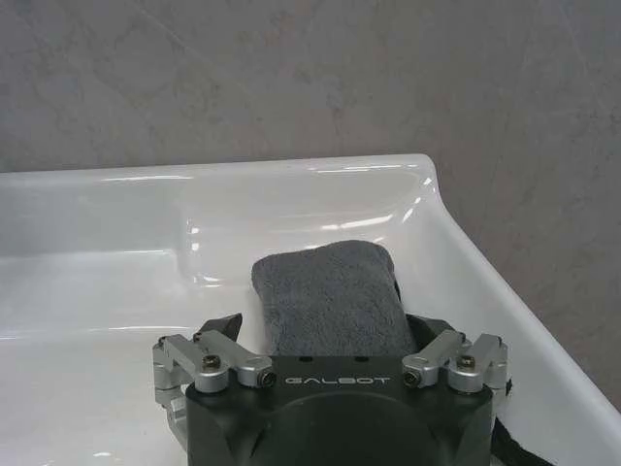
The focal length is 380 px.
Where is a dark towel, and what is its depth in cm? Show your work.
Position in the image: (331, 301)
Endpoints: (265, 319), (398, 293)
Span in the image = sqrt((398 - 265)^2 + (319 - 293)^2) = 136 px
Real span: about 7.6 cm
Depth = focal length * real span / span in the image = 380 * 7.6 / 136 = 21.2 cm
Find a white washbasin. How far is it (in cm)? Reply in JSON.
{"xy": [123, 257], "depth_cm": 31.9}
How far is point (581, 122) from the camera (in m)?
0.344
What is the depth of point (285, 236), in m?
0.313
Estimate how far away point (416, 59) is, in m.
0.302
